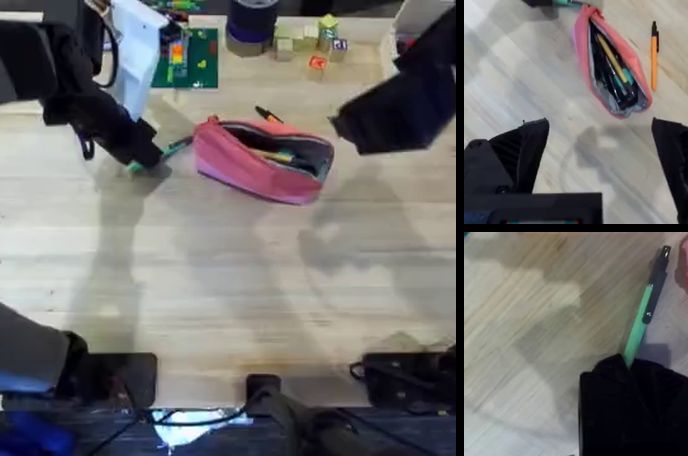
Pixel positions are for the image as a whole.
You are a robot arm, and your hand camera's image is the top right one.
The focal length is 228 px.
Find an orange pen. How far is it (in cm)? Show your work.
Pixel: (654, 53)
Opposite edges: (654, 20), (654, 90)
Size in pixels = 90 - 20 = 70 px
Real size ≈ 14.6 cm
Depth = focal length × real size / size in pixels = 228 × 14.6 / 70 = 47.6 cm
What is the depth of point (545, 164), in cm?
47.9
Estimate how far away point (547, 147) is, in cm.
48.1
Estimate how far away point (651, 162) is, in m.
0.474
